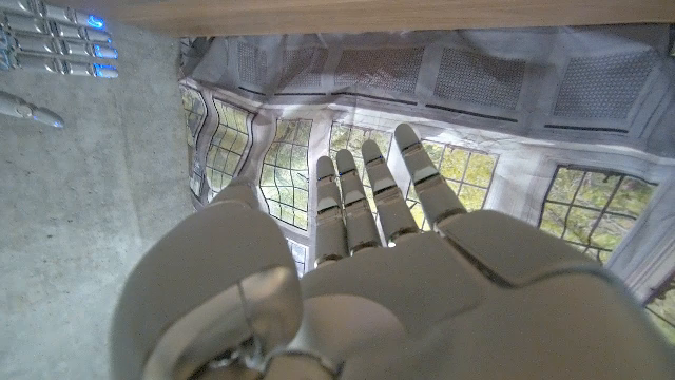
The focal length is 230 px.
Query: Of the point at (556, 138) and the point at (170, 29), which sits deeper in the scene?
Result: point at (170, 29)
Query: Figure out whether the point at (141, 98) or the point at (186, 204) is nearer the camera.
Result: point at (141, 98)
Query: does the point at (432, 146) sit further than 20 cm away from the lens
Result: yes
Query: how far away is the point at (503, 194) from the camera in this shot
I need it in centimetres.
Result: 51
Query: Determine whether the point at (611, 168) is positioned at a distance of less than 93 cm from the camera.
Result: yes
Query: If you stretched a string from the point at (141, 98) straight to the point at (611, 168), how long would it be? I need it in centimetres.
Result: 128
